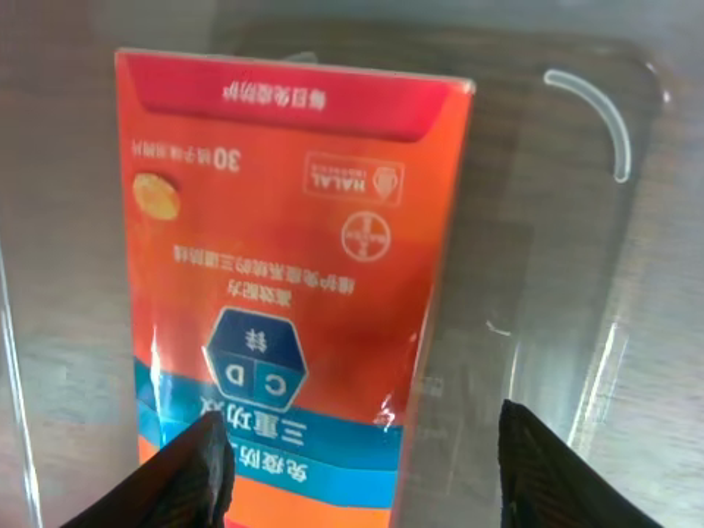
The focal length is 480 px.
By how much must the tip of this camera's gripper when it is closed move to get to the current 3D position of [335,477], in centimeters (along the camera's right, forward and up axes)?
(-0.2, 1.2, -1.3)

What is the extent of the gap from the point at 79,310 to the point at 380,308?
13.0 centimetres

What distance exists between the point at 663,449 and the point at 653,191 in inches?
2.96

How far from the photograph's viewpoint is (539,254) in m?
0.128

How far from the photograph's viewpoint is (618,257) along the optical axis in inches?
4.92

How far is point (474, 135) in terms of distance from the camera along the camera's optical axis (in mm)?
123

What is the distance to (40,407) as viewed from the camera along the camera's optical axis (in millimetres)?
189

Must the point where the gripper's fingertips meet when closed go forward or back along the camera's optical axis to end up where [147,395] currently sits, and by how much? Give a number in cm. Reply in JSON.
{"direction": "forward", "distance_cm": 1.9}

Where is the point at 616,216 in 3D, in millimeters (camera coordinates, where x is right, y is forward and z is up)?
(67, 121, 12)

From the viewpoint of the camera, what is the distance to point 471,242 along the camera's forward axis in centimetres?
13.2

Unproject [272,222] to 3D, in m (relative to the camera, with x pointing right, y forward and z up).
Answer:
(-0.016, 0.094, 0.008)

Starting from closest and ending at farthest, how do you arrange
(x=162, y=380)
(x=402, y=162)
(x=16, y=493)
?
(x=402, y=162) < (x=162, y=380) < (x=16, y=493)

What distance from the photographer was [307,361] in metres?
0.100

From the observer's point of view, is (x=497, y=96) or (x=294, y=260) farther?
(x=497, y=96)

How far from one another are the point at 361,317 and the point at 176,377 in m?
0.047

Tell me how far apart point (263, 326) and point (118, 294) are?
0.090 m

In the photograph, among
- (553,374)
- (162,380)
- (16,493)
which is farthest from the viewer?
(16,493)

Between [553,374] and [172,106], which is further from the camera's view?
[553,374]

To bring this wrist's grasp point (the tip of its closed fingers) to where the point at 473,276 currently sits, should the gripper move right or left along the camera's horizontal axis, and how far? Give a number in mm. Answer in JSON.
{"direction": "right", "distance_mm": 36}

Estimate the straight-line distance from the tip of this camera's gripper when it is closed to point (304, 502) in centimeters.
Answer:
2.7

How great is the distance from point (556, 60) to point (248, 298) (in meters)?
0.092

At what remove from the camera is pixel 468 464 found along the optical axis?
0.152m

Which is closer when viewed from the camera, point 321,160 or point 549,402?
point 321,160

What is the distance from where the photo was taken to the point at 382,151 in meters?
0.086

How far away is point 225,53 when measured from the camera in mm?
132

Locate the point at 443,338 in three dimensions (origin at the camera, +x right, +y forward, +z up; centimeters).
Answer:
(2.7, 14.2, -2.2)

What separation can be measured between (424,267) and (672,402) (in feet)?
0.310
